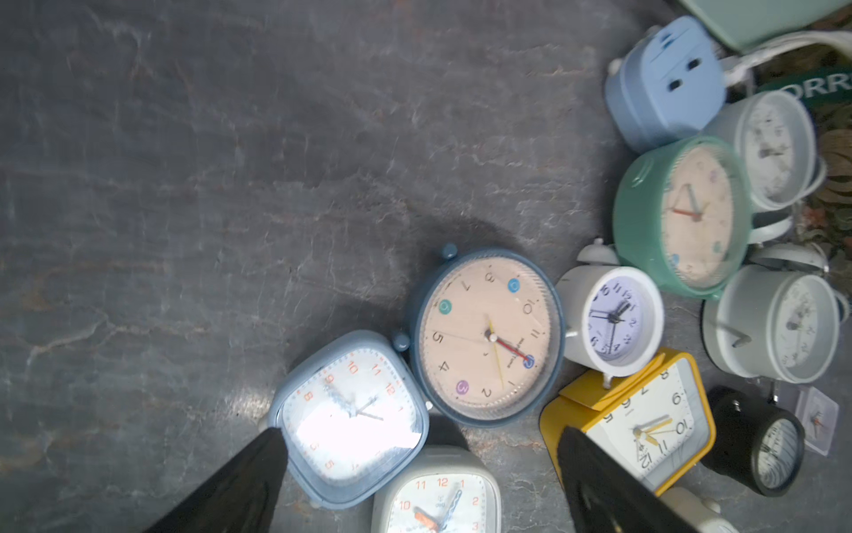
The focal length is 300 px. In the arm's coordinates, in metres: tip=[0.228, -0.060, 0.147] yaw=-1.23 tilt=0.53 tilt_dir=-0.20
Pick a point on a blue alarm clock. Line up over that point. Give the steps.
Blue alarm clock: at (664, 89)
Going straight down, the gripper lands at: (376, 348)
Error right in the picture ~ 0.246 m
Error up in the picture ~ 0.190 m
Picture right, in the arm's axes = (cos(yaw), sin(yaw)) = (cos(-1.23), sin(-1.23)) = (0.334, -0.942)
Picture up, in the arm's axes = (-sin(yaw), cos(yaw)) = (0.942, 0.334)
Move = error right * picture right + error up * picture up = 0.246 * (0.334, -0.942) + 0.190 * (0.942, 0.334) = (0.261, -0.168) m
New position = tip + move = (0.228, -0.060) + (0.261, -0.168) = (0.489, -0.228) m
Distance to move = sqrt(0.261**2 + (-0.168)**2) = 0.310 m
Lined up before moving (within 0.02 m)? 0.310 >= 0.02, so no
